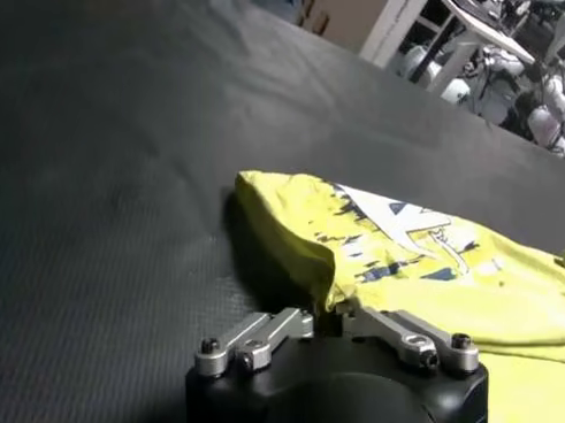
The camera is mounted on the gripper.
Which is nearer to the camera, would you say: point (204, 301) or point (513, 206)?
point (204, 301)
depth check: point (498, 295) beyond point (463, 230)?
no
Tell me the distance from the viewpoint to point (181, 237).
Its depth is about 22.9 cm.
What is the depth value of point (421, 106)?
It's about 53.2 cm away.
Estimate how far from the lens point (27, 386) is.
Looks like 15.5 cm.
